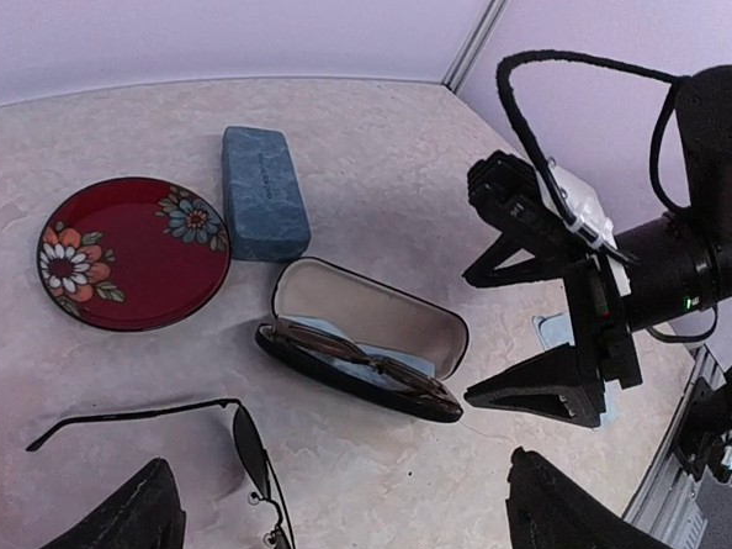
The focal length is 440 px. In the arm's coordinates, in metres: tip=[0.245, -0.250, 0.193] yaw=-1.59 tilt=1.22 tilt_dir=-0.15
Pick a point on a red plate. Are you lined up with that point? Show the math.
Red plate: at (133, 253)
Where the gripper would land if lowered vertically: (241, 546)
Error right in the picture ≈ -0.114 m
Error up in the picture ≈ 0.204 m
Picture right, in the arm's axes = (cos(yaw), sin(yaw)) = (cos(-1.59), sin(-1.59)) = (-0.019, -1.000)
Picture up, in the arm's axes = (-sin(yaw), cos(yaw)) = (1.000, -0.019)
Move = error right · picture right + error up · picture up = -0.114 · (-0.019, -1.000) + 0.204 · (1.000, -0.019) = (0.206, 0.110) m
Goal = tip + move = (0.245, -0.250) + (0.206, 0.110) = (0.451, -0.140) m
Length of the move = √(0.206² + 0.110²) = 0.234 m
Lined up (within 0.02 m)? 0.234 ≥ 0.02, so no
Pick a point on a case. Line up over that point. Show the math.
Case: at (377, 315)
Where the gripper would land if lowered vertically: (241, 546)
Error right in the picture ≈ 0.089 m
Error up in the picture ≈ 0.181 m
Picture right, in the arm's axes = (cos(yaw), sin(yaw)) = (cos(-1.59), sin(-1.59)) = (-0.019, -1.000)
Picture up, in the arm's axes = (-sin(yaw), cos(yaw)) = (1.000, -0.019)
Move = error right · picture right + error up · picture up = 0.089 · (-0.019, -1.000) + 0.181 · (1.000, -0.019) = (0.179, -0.092) m
Goal = tip + move = (0.245, -0.250) + (0.179, -0.092) = (0.424, -0.342) m
Length of the move = √(0.179² + (-0.092)²) = 0.201 m
Lined up before the move (within 0.02 m)? 0.201 ≥ 0.02, so no
